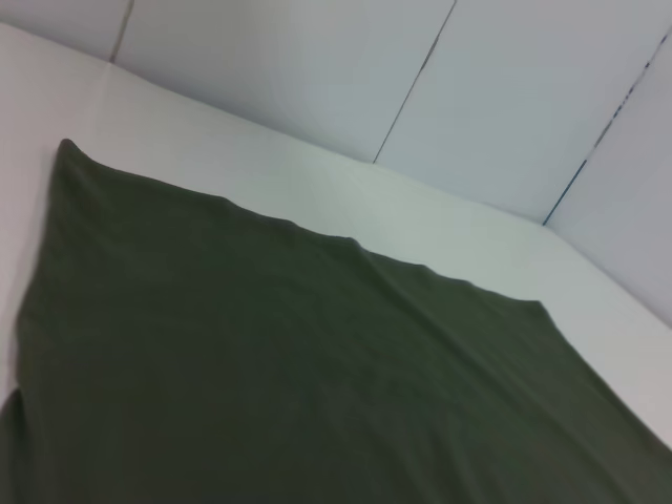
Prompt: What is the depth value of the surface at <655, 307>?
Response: The scene depth at the surface at <655, 307> is 96.1 cm.

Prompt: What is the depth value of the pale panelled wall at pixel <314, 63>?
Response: The scene depth at the pale panelled wall at pixel <314, 63> is 85.9 cm.

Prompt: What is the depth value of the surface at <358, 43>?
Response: The scene depth at the surface at <358, 43> is 86.3 cm.

